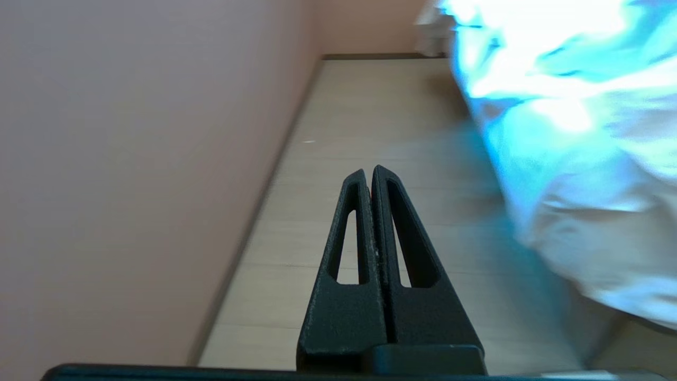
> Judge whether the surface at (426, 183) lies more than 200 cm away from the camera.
no
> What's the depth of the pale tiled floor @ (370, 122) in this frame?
Estimated at 159.1 cm.
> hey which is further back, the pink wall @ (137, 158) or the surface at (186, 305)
The surface at (186, 305), it's more distant.
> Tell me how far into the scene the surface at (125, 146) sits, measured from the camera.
51.0 cm.
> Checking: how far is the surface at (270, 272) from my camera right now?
99.4 cm, roughly.
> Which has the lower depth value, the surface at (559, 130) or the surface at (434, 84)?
I'd say the surface at (559, 130).
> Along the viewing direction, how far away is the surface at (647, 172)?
It's 40.5 cm away.
